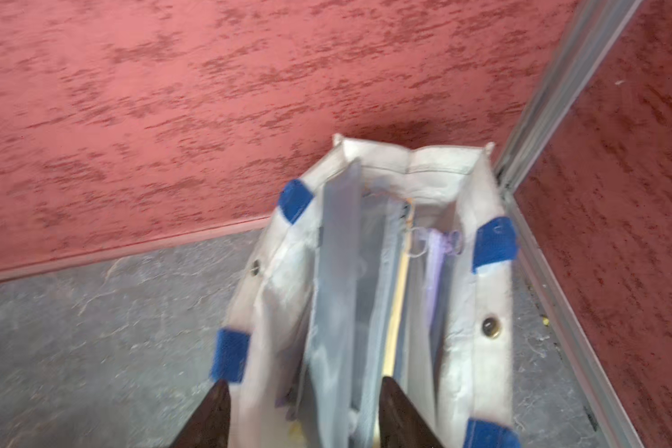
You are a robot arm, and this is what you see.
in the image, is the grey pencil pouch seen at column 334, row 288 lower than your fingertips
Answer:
no
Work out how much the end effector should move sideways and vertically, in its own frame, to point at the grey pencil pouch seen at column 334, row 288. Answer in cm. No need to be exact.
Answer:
3 centimetres to the right, 9 centimetres down
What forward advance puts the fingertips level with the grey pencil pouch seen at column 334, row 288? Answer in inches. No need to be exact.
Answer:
7 inches
